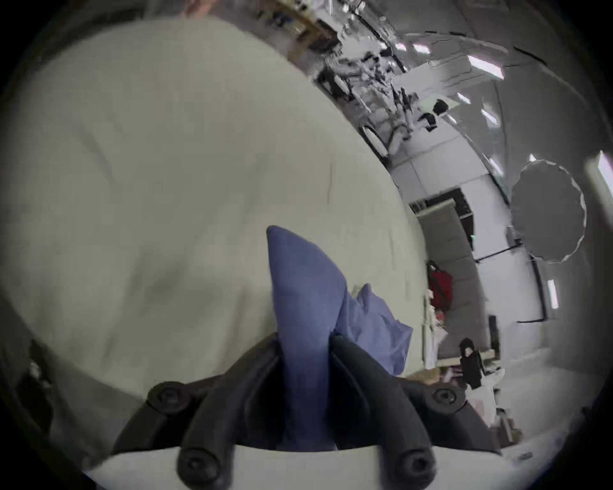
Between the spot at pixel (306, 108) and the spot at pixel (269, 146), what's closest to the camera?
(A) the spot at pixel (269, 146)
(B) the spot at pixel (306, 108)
A

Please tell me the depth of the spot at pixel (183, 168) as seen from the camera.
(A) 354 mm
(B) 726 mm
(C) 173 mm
C

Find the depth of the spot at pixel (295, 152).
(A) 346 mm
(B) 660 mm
A

